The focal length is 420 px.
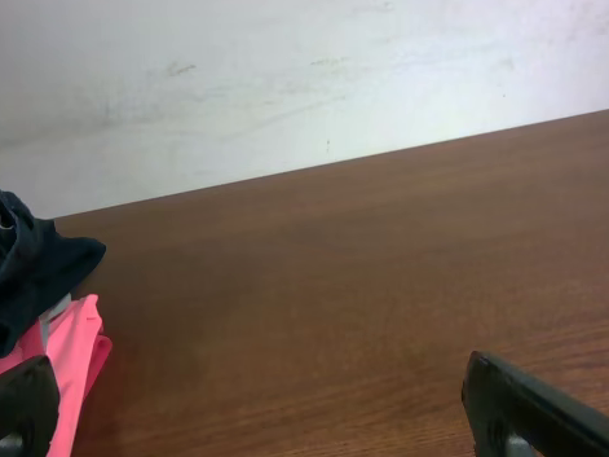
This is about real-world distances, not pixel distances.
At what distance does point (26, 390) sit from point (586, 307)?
0.372m

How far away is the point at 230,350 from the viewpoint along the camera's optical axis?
1.093 feet

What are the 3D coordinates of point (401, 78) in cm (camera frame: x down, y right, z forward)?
(-20.9, 13.4, 59.9)

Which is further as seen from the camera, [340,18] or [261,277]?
[340,18]

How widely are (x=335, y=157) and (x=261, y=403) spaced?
42.3 centimetres

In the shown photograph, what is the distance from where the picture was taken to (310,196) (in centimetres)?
55.0

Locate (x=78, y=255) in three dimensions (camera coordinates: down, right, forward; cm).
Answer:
(2.3, -19.4, 34.2)

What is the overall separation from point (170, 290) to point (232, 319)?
85 millimetres

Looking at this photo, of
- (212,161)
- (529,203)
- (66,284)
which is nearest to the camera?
(66,284)

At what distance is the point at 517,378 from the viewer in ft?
0.269

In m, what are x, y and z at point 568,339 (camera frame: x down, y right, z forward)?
(0.078, 0.184, 0.312)

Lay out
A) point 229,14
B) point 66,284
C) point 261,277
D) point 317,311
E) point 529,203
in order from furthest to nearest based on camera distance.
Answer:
point 229,14 > point 529,203 > point 261,277 > point 317,311 > point 66,284

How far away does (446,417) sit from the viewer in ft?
0.879

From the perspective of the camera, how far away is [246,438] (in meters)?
0.266

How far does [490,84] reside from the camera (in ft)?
2.063

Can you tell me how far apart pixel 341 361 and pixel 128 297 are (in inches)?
8.93

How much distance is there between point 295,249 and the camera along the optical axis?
449 mm

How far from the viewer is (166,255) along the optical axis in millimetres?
468

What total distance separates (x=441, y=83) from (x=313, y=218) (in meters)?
0.288

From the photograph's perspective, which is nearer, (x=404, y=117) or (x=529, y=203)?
(x=529, y=203)

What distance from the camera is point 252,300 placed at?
384 millimetres

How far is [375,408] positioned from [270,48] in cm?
45.2

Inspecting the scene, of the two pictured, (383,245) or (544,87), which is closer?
(383,245)
